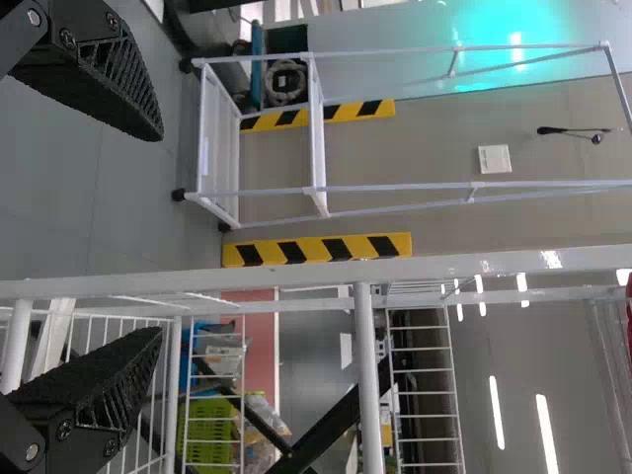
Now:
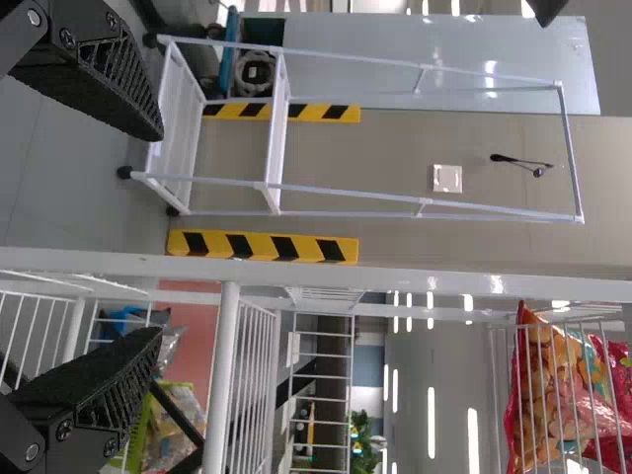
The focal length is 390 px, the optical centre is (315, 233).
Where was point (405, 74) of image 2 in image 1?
[437, 60]
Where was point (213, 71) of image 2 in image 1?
[243, 86]
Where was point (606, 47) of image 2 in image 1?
out of view
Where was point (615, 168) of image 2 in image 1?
out of view
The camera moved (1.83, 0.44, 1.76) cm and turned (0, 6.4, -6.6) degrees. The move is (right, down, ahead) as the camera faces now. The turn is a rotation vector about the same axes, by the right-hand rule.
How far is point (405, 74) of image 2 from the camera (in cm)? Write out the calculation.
Match in image 1: (437, 60)
Lens distortion: small
Without the rotation = (437, 60) rotated by (0, -6.4, 6.6) degrees = (409, 78)
Parallax in x = 409 - 405 = 4 px, too small to triangulate
Depth ≈ 180.8 cm
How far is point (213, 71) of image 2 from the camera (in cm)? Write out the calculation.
Match in image 1: (243, 86)
Lens distortion: small
Without the rotation = (243, 86) rotated by (0, -6.4, 6.6) degrees = (215, 72)
Parallax in x = 215 - 213 = 2 px, too small to triangulate
Depth ≈ 180.3 cm
